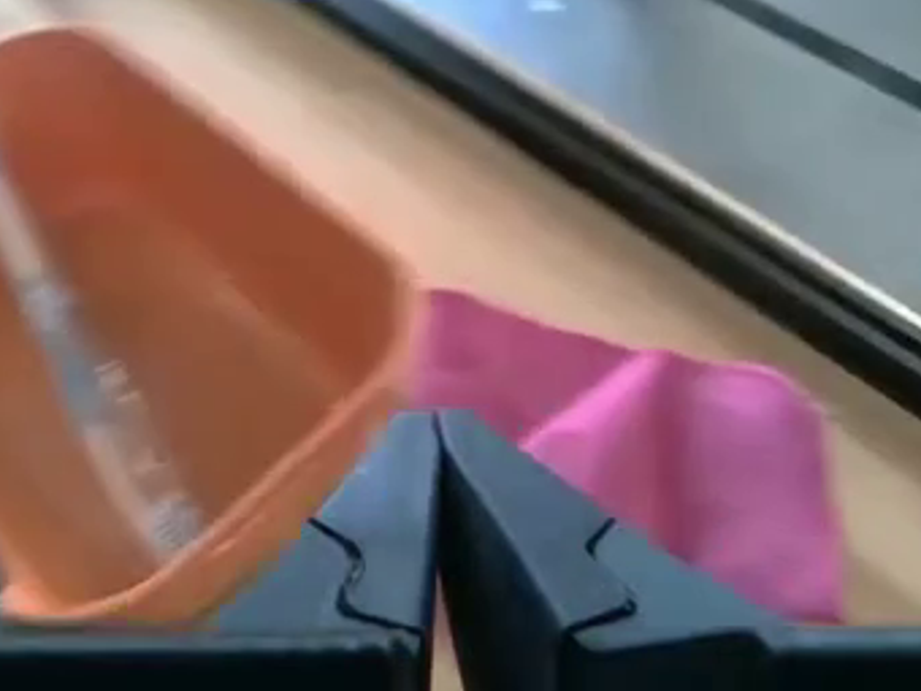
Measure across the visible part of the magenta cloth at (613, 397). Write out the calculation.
Actual size ~ 15.0 cm
Opposite edges: (434, 293), (839, 529)
Size in pixels = sqrt((839 - 434)**2 + (529 - 293)**2) = 469 px
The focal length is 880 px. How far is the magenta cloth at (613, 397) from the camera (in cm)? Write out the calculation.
Distance from the camera = focal length * actual size / size in pixels = 880 * 15.0 / 469 = 28.1 cm
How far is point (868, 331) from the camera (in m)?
0.324
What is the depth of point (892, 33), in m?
1.712
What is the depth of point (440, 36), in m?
0.420
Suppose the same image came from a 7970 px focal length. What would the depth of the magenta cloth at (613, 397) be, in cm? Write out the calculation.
Distance from the camera = focal length * actual size / size in pixels = 7970 * 15.0 / 469 = 254.9 cm
